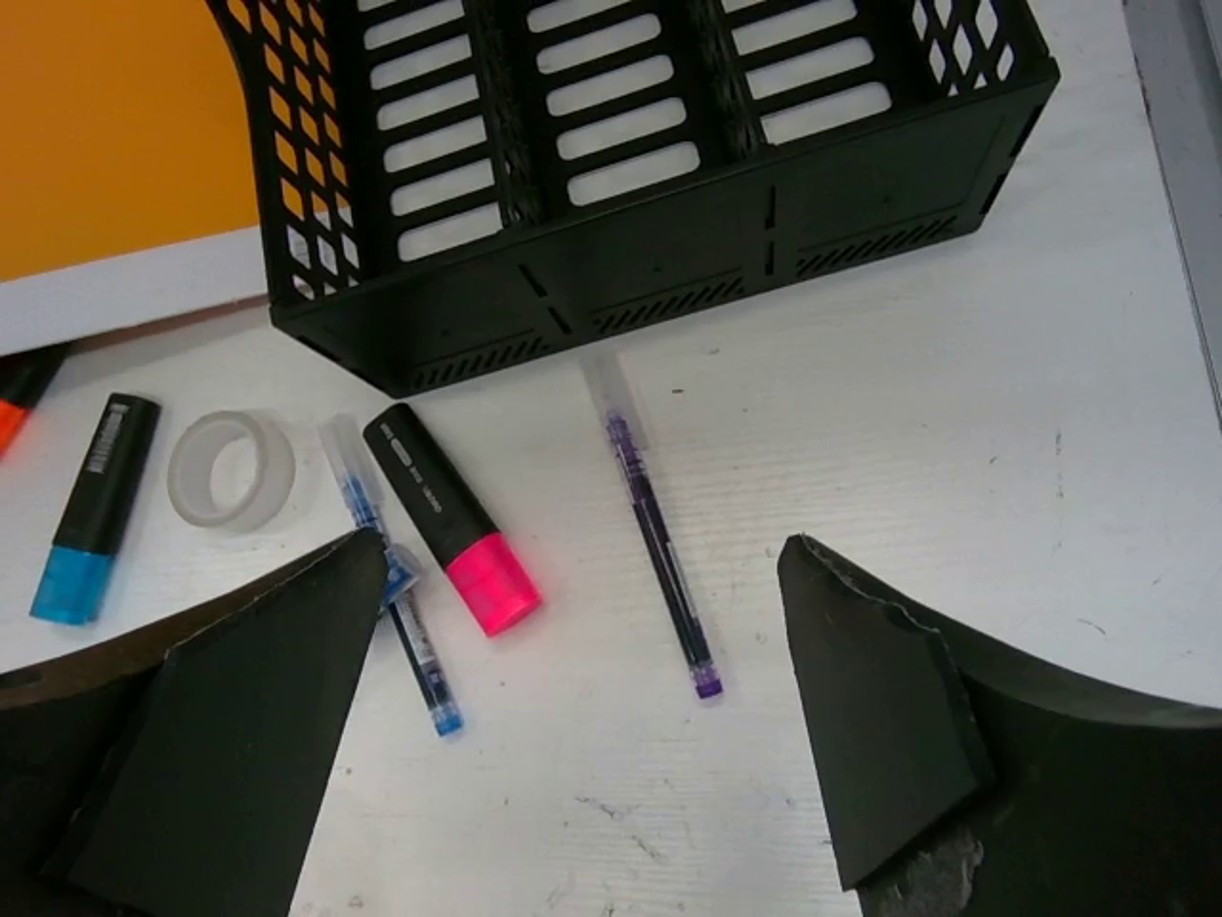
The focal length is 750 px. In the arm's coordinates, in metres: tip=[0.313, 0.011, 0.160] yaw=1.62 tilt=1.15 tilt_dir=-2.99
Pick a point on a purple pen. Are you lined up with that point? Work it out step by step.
Purple pen: at (655, 545)
Spot straight below the gripper: (671, 604)
Error right in the image ≈ -0.005 m
Error up in the image ≈ 0.021 m
Image right, in the arm's axes = (cos(yaw), sin(yaw)) = (cos(1.62), sin(1.62)) = (-0.049, 0.999)
Image up, in the arm's axes = (-sin(yaw), cos(yaw)) = (-0.999, -0.049)
Move = error right * image right + error up * image up = -0.005 * (-0.049, 0.999) + 0.021 * (-0.999, -0.049) = (-0.021, -0.006) m
Target = tip + move = (0.313, 0.011) + (-0.021, -0.006) = (0.292, 0.005) m
Distance to move = sqrt((-0.021)^2 + (-0.006)^2) = 0.022 m
Lined up (within 0.02 m)? 0.022 >= 0.02, so no
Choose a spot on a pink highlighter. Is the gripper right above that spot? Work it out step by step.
Pink highlighter: at (453, 518)
Spot straight below the gripper: (671, 604)
Error right in the image ≈ -0.084 m
Error up in the image ≈ 0.032 m
Image right, in the arm's axes = (cos(yaw), sin(yaw)) = (cos(1.62), sin(1.62)) = (-0.049, 0.999)
Image up, in the arm's axes = (-sin(yaw), cos(yaw)) = (-0.999, -0.049)
Move = error right * image right + error up * image up = -0.084 * (-0.049, 0.999) + 0.032 * (-0.999, -0.049) = (-0.028, -0.085) m
Target = tip + move = (0.313, 0.011) + (-0.028, -0.085) = (0.285, -0.074) m
Distance to move = sqrt((-0.028)^2 + (-0.085)^2) = 0.089 m
Lined up (within 0.02 m)? 0.089 >= 0.02, so no
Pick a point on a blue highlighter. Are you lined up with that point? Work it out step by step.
Blue highlighter: at (92, 509)
Spot straight below the gripper: (671, 604)
Error right in the image ≈ -0.256 m
Error up in the image ≈ 0.041 m
Image right, in the arm's axes = (cos(yaw), sin(yaw)) = (cos(1.62), sin(1.62)) = (-0.049, 0.999)
Image up, in the arm's axes = (-sin(yaw), cos(yaw)) = (-0.999, -0.049)
Move = error right * image right + error up * image up = -0.256 * (-0.049, 0.999) + 0.041 * (-0.999, -0.049) = (-0.028, -0.258) m
Target = tip + move = (0.313, 0.011) + (-0.028, -0.258) = (0.285, -0.247) m
Distance to move = sqrt((-0.028)^2 + (-0.258)^2) = 0.260 m
Lined up (within 0.02 m)? 0.260 >= 0.02, so no
